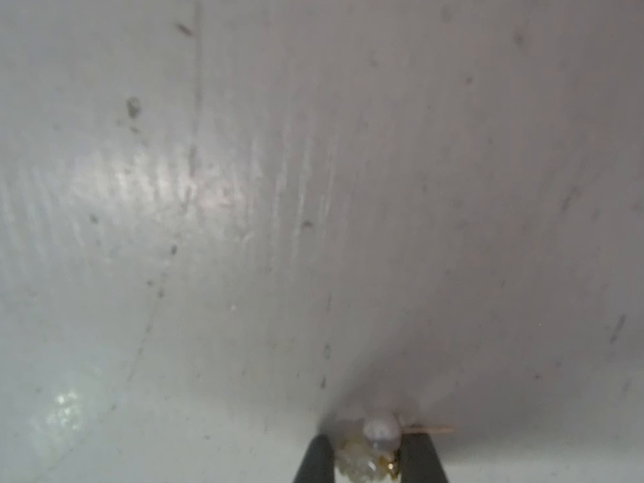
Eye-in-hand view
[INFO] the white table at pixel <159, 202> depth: 6.5 cm
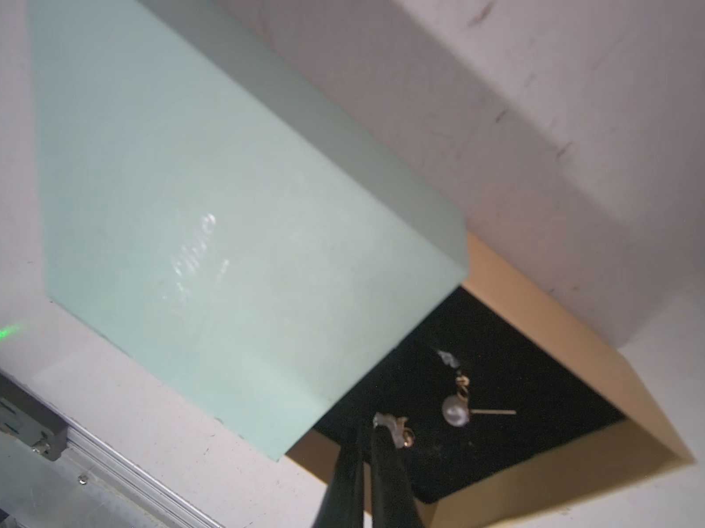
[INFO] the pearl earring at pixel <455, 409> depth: 10.7 cm
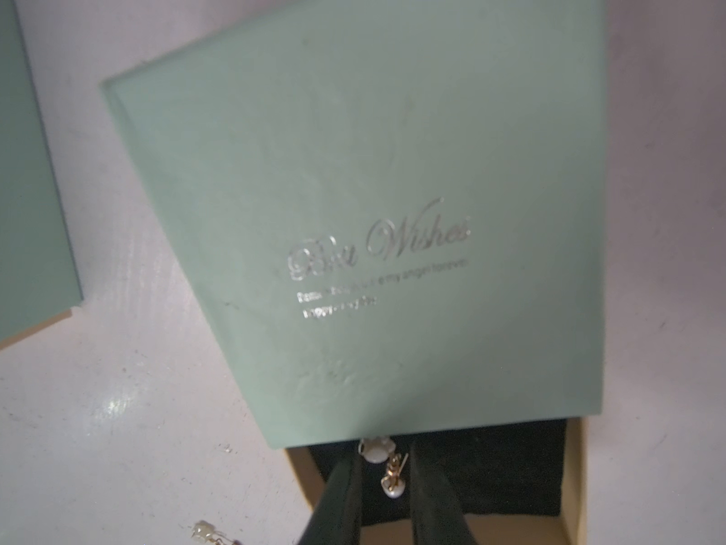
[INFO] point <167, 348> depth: 12.6 cm
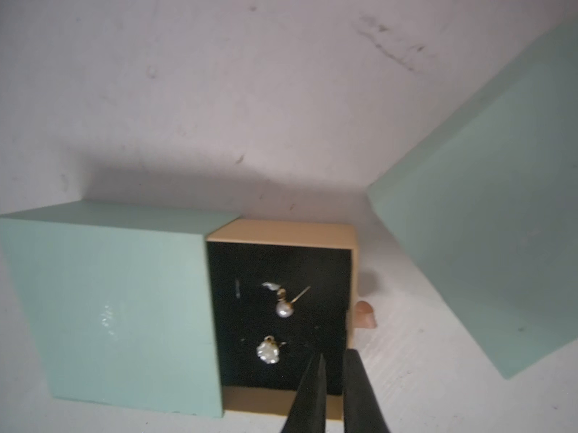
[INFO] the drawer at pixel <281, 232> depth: 10.5 cm
